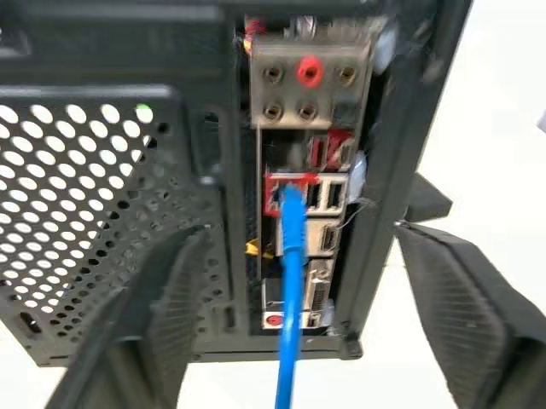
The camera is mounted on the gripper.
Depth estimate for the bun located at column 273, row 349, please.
Not found
Is distance camera to the port located at column 275, row 194 smaller than 30 cm? Answer yes or no.
Yes
I want to know how far the point at column 96, row 132 is from the point at column 210, row 152.
3.6 cm
distance from camera to the point at column 325, row 238?
14.1 cm
